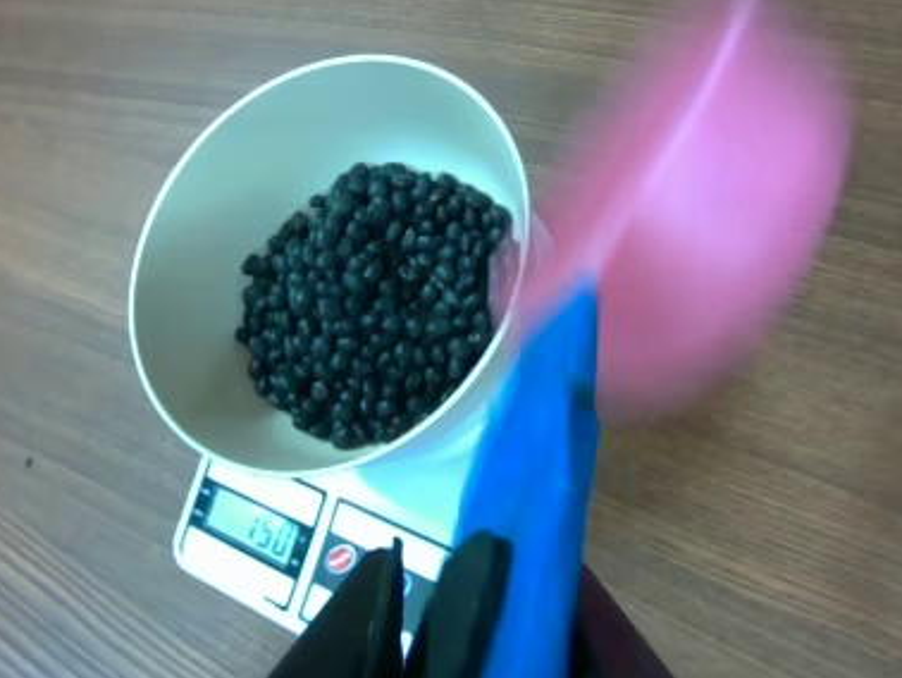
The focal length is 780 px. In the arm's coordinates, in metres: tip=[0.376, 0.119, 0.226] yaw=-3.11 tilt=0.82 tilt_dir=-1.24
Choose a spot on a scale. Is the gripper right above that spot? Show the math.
Scale: at (277, 533)
Going straight down, the gripper lands at: (655, 585)
Error right in the image ≈ -0.165 m
Error up in the image ≈ 0.020 m
Image right, in the arm's axes = (cos(yaw), sin(yaw)) = (cos(-3.11), sin(-3.11)) = (-1.000, -0.032)
Image up, in the arm's axes = (-sin(yaw), cos(yaw)) = (0.032, -1.000)
Move = error right * image right + error up * image up = -0.165 * (-1.000, -0.032) + 0.020 * (0.032, -1.000) = (0.166, -0.015) m
Target = tip + move = (0.376, 0.119) + (0.166, -0.015) = (0.542, 0.104) m
Distance to move = sqrt(0.166^2 + (-0.015)^2) = 0.167 m
Lined up (within 0.02 m)? 0.167 >= 0.02, so no
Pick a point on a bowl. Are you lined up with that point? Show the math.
Bowl: at (351, 111)
Going straight down, the gripper lands at: (655, 585)
Error right in the image ≈ -0.106 m
Error up in the image ≈ 0.190 m
Image right, in the arm's axes = (cos(yaw), sin(yaw)) = (cos(-3.11), sin(-3.11)) = (-1.000, -0.032)
Image up, in the arm's axes = (-sin(yaw), cos(yaw)) = (0.032, -1.000)
Move = error right * image right + error up * image up = -0.106 * (-1.000, -0.032) + 0.190 * (0.032, -1.000) = (0.112, -0.187) m
Target = tip + move = (0.376, 0.119) + (0.112, -0.187) = (0.488, -0.068) m
Distance to move = sqrt(0.112^2 + (-0.187)^2) = 0.218 m
Lined up (within 0.02 m)? 0.218 >= 0.02, so no
